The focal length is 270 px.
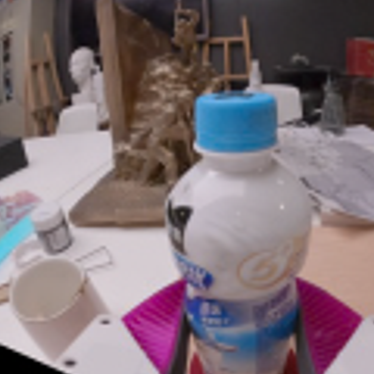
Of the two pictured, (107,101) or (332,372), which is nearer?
(332,372)

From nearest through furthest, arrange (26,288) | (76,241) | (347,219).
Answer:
(26,288) < (347,219) < (76,241)

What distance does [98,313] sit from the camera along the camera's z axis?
20.8cm

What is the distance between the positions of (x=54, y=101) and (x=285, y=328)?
121.18 inches

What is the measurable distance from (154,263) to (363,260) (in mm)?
260

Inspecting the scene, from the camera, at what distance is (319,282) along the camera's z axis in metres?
0.259

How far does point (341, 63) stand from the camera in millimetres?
1899

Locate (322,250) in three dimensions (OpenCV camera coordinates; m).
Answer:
(0.166, 0.083, 0.304)

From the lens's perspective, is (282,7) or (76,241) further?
(282,7)

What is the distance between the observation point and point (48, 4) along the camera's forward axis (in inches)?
88.58

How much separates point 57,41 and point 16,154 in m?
2.517

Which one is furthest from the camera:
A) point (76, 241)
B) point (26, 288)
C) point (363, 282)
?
point (76, 241)

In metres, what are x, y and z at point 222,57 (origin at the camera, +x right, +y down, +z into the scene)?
(0.273, -1.126, 2.176)

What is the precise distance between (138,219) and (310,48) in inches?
88.44

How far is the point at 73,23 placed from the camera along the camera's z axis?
2296 mm

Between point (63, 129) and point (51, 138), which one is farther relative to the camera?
point (63, 129)

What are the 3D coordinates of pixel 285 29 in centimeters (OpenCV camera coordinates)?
(77.7, -135.2, 193.3)

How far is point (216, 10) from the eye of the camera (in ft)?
6.658

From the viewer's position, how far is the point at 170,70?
0.525m

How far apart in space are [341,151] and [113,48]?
1.837ft

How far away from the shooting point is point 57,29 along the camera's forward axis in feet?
8.132

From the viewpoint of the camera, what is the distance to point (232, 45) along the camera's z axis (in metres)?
2.112
